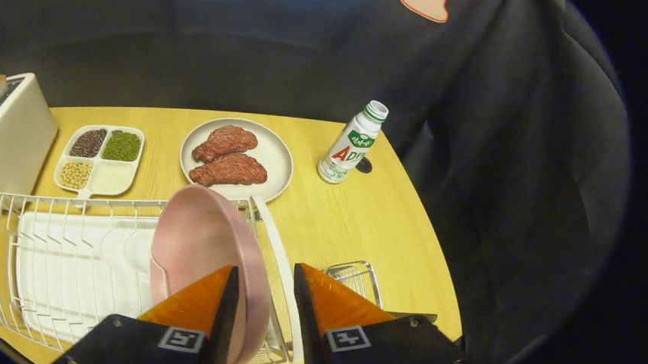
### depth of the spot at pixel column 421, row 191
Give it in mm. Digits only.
893

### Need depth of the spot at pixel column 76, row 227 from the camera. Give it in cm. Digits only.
21.7

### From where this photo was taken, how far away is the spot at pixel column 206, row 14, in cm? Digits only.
31.6

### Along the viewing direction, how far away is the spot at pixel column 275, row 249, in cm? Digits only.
23.3

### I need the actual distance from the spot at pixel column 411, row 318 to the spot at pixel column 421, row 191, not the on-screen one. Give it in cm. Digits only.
88.1

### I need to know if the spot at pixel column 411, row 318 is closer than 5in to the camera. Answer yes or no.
yes

